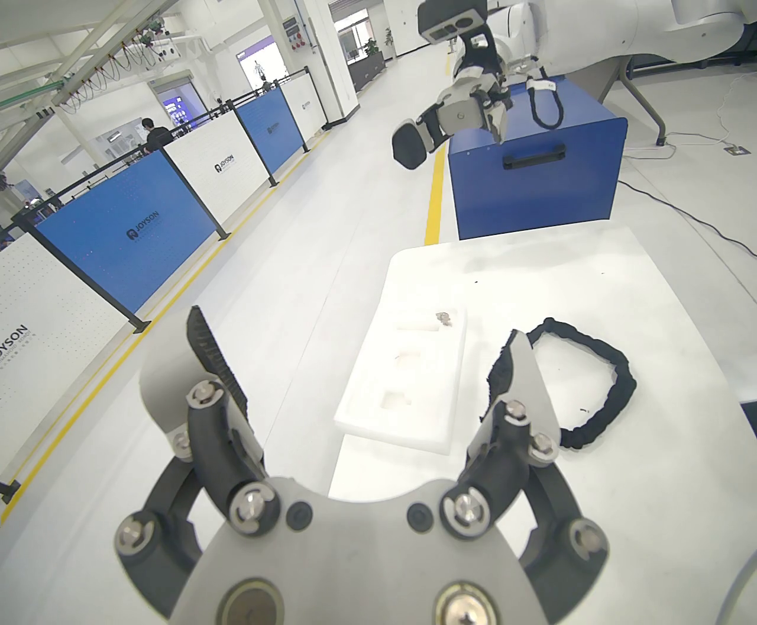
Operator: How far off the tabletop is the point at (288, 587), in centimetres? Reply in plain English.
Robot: Relative to the tabletop, the height of the point at (288, 587) is 41.6 cm.
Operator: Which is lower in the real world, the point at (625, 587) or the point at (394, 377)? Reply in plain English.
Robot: The one that's lower is the point at (625, 587).
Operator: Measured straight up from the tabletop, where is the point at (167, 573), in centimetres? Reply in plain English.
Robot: Measured up from the tabletop, the point at (167, 573) is at 41.5 cm.
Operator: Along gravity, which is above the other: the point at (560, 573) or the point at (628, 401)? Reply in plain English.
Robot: The one that's higher is the point at (560, 573).
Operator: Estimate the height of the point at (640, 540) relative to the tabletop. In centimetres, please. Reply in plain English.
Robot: Relative to the tabletop, the height of the point at (640, 540) is 0.0 cm.
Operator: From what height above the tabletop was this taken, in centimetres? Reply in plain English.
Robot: The camera is 47.3 cm above the tabletop.
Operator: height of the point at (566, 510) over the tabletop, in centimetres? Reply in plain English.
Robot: The point at (566, 510) is 38.3 cm above the tabletop.
